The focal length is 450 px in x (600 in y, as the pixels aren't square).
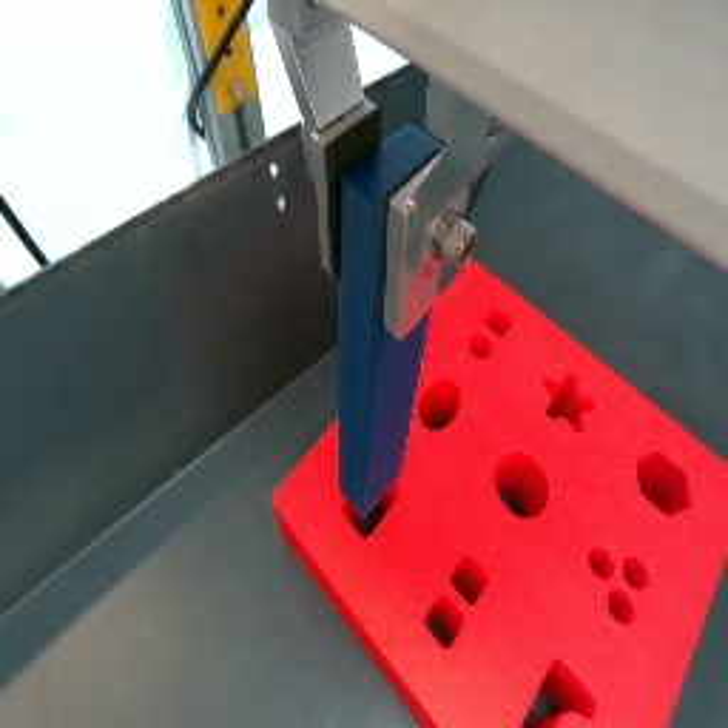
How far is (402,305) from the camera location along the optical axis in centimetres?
13.9

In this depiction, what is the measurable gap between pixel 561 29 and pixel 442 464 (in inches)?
10.05

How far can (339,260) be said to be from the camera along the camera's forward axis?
0.149 m

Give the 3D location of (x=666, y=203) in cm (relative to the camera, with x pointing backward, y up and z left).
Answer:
(-6.2, 1.7, -4.4)

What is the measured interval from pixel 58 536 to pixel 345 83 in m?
0.316

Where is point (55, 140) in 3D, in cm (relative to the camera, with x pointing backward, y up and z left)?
(-29.2, 11.1, 19.9)

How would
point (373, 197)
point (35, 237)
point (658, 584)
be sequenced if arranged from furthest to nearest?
point (35, 237), point (658, 584), point (373, 197)

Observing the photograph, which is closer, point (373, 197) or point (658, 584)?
point (373, 197)

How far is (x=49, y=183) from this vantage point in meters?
0.298

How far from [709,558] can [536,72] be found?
0.308 metres

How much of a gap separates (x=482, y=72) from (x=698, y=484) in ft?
1.047

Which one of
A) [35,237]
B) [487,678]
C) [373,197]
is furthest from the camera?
[35,237]

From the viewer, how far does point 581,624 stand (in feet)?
0.844

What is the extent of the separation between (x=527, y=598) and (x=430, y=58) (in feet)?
0.826

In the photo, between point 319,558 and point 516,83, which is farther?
point 319,558

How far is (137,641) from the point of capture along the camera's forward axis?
300 millimetres

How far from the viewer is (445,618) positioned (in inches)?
10.89

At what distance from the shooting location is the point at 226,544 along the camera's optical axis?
32.9 cm

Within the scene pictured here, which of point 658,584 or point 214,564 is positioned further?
point 214,564

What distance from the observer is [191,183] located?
0.938ft

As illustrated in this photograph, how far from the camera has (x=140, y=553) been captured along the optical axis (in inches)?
12.82

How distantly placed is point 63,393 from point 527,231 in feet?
1.272

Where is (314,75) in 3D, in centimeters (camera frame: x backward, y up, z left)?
(-11.8, 5.8, 1.1)
